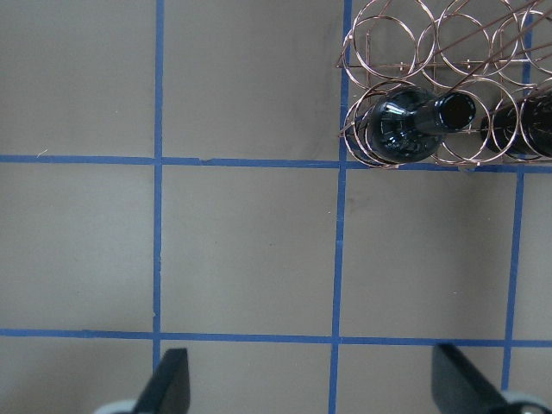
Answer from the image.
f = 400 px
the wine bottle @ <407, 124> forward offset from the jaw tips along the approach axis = 196 mm
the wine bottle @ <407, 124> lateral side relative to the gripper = Right
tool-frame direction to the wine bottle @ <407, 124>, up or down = Up
